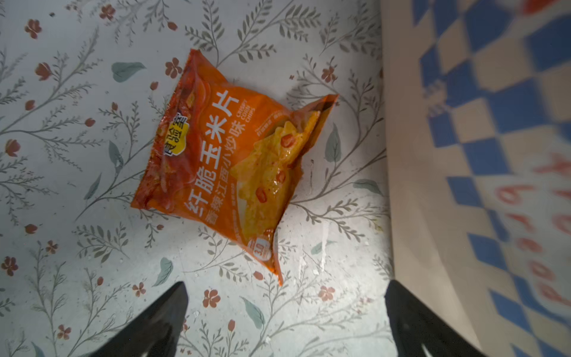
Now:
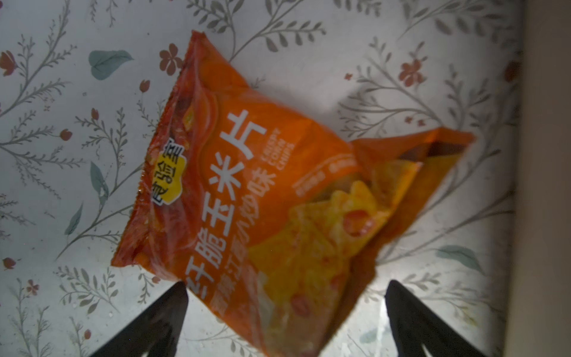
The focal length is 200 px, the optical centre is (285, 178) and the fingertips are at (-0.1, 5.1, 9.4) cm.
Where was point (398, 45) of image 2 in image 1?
[319, 58]
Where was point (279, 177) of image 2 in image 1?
[247, 126]
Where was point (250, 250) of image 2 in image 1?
[231, 170]
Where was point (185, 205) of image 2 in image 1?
[187, 156]
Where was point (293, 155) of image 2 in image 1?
[255, 114]
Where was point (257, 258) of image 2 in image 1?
[235, 173]
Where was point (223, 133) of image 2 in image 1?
[214, 103]
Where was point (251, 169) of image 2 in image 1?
[230, 121]
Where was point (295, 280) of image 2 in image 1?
[257, 180]
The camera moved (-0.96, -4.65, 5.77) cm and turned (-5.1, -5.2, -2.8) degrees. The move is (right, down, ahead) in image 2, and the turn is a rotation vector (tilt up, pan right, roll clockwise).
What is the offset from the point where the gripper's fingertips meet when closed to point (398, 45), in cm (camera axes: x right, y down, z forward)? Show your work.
Same point in image 1: (319, 58)
Lens distortion: small
With the camera's turn undone = (319, 58) rotated by (5.1, 5.2, 2.8) degrees = (348, 32)
Disparity in x = 348 - 398 = -50 px
Pixels from centre = 348 - 285 = 63 px
Depth = (focal length · move right - pixels from centre · move ahead) / disparity = (200 · (-0.96) - 63 · 5.77) / (-50) = (-192 - 363.51) / (-50) = -555.51 / (-50) = 11.1 cm
Right of the camera ≈ 6.2 cm
Down from the camera ≈ -6.9 cm
From the fingertips = (right, down, depth) - fingertips = (6.2, -6.9, 11.1) - (-0.1, 5.1, 9.4) = (6.3, -12.0, 1.7) cm
Is that point where the fingertips would close? no
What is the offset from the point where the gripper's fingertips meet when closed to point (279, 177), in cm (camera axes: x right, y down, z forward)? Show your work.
Same point in image 1: (247, 126)
Lens distortion: small
With the camera's turn undone = (247, 126) rotated by (5.1, 5.2, 2.8) degrees = (268, 106)
Disparity in y = 106 - 177 = -71 px
Pixels from centre = 106 - 178 = -72 px
Depth = (focal length · move down - pixels from centre · move ahead) / disparity = (200 · (-4.65) - (-72) · 5.77) / (-71) = (-930 - (-415.44)) / (-71) = -514.56 / (-71) = 7.2 cm
Right of the camera = (x - centre x) · depth / focal length = (279 - 285) · 7.2 / 200 = -0.2 cm
Down from the camera = (y - centre y) · depth / focal length = (177 - 178) · 7.2 / 200 = 0.0 cm
From the fingertips = (right, down, depth) - fingertips = (-0.2, 0.0, 7.2) - (-0.1, 5.1, 9.4) = (-0.1, -5.1, -2.2) cm
Is that point where the fingertips would close? no
